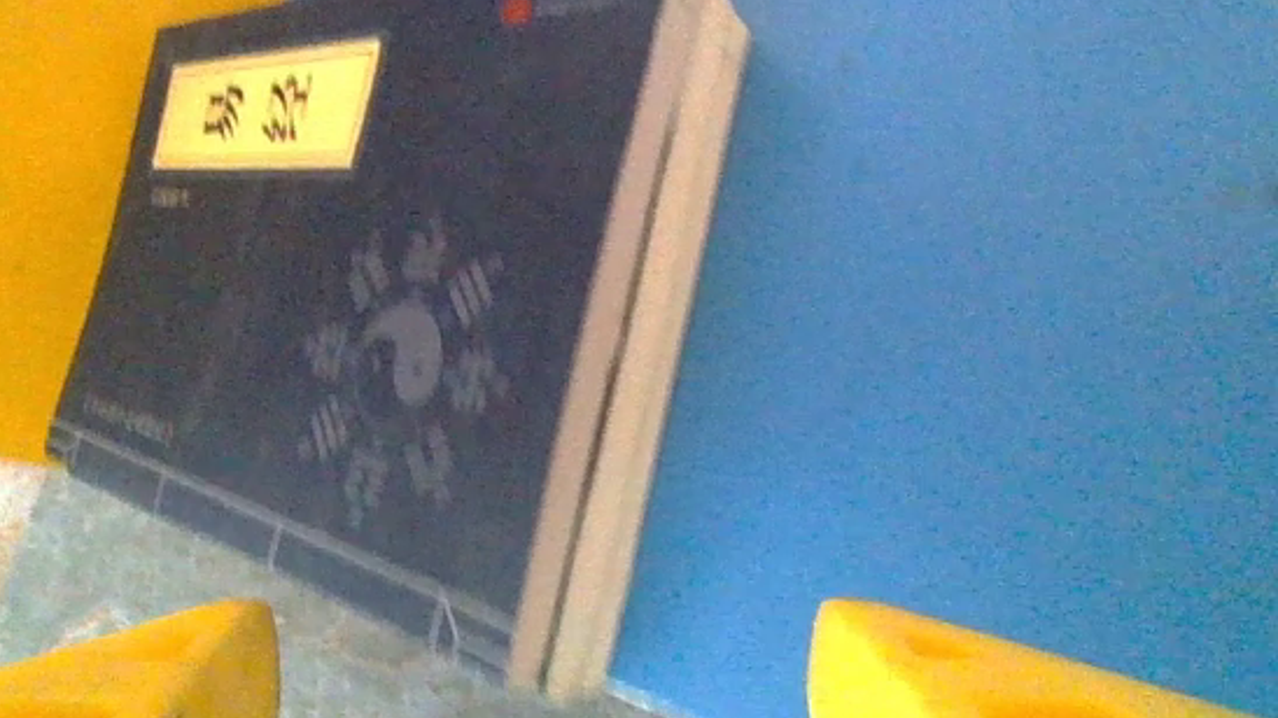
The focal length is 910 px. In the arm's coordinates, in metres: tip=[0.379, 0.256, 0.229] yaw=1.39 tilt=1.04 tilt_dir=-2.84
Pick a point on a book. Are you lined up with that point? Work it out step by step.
Book: pixel (378, 348)
Going straight down, the gripper lands at: (804, 662)
Offset right in the image ≈ -0.069 m
Offset up in the image ≈ 0.059 m
Image right, in the arm's axes = (cos(yaw), sin(yaw)) = (cos(1.39), sin(1.39)) = (0.180, 0.984)
Image up, in the arm's axes = (-sin(yaw), cos(yaw)) = (-0.984, 0.180)
Move = offset right × image right + offset up × image up = -0.069 × (0.180, 0.984) + 0.059 × (-0.984, 0.180) = (-0.070, -0.057) m
Goal = tip + move = (0.379, 0.256) + (-0.070, -0.057) = (0.309, 0.199) m
Distance to move = √((-0.070)² + (-0.057)²) = 0.090 m
Lined up (within 0.02 m)? 0.090 ≥ 0.02, so no
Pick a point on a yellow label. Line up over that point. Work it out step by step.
Yellow label: pixel (276, 110)
Going straight down, the gripper lands at: (804, 662)
Offset right in the image ≈ -0.106 m
Offset up in the image ≈ 0.128 m
Image right, in the arm's axes = (cos(yaw), sin(yaw)) = (cos(1.39), sin(1.39)) = (0.180, 0.984)
Image up, in the arm's axes = (-sin(yaw), cos(yaw)) = (-0.984, 0.180)
Move = offset right × image right + offset up × image up = -0.106 × (0.180, 0.984) + 0.128 × (-0.984, 0.180) = (-0.145, -0.081) m
Goal = tip + move = (0.379, 0.256) + (-0.145, -0.081) = (0.234, 0.175) m
Distance to move = √((-0.145)² + (-0.081)²) = 0.166 m
Already lined up (within 0.02 m)? 0.166 ≥ 0.02, so no
